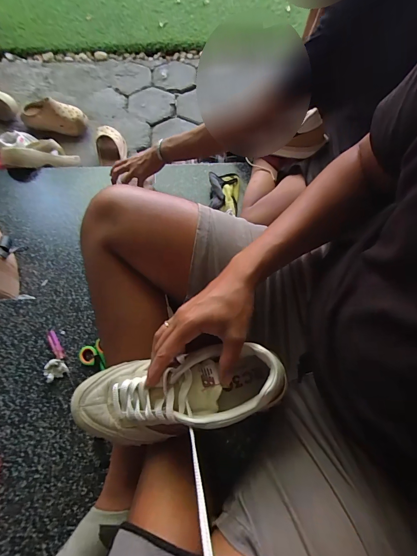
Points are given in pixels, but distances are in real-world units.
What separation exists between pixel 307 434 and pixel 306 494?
2.49 inches

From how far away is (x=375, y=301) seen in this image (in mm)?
283

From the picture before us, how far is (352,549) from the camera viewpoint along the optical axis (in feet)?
0.958

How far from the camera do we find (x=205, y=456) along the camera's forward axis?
486 mm

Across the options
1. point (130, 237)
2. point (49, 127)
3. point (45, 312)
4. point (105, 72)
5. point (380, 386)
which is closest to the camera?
point (380, 386)

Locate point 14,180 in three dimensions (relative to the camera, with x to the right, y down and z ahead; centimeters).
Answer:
(-61.2, -30.7, 95.3)

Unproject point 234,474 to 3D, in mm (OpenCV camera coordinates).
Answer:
(40, 299, 459)

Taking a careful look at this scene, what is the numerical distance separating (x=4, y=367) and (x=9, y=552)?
280mm

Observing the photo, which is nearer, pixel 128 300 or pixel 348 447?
pixel 348 447

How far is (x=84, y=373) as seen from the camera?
0.552 meters

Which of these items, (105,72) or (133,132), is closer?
(133,132)

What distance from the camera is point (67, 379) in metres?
0.552

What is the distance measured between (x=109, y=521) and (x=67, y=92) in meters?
1.529

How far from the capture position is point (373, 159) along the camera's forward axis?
344 mm

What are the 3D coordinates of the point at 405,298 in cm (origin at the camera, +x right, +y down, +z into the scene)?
(16.3, 1.7, 25.1)

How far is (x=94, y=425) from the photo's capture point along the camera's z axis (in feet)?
1.287

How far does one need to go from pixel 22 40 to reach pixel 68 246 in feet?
4.232

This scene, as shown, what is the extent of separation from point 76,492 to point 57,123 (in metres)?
1.197

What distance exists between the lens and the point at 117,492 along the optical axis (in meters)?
0.438

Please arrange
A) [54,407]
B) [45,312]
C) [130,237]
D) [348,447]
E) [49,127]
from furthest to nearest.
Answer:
[49,127], [45,312], [54,407], [130,237], [348,447]

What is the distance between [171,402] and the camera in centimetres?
35.3

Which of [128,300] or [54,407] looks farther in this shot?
[54,407]

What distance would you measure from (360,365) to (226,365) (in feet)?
0.463
